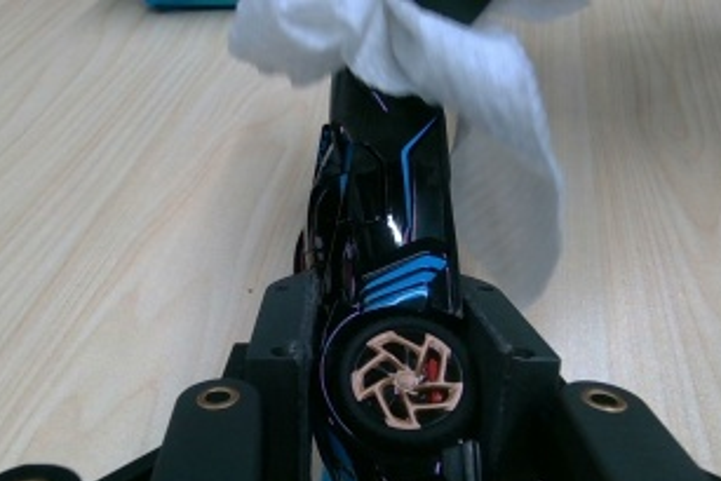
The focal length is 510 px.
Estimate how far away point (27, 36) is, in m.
0.290
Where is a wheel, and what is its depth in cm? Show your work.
Location: (405, 388)
Edges: (337, 382), (473, 382)
Size in the image = 473 - 337 = 136 px
True size: about 2.1 cm
Depth = focal length * true size / size in the image = 510 * 2.1 / 136 = 7.9 cm
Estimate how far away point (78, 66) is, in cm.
26.6
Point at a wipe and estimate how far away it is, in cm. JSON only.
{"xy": [421, 55], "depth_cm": 10.4}
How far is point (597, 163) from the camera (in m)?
0.201
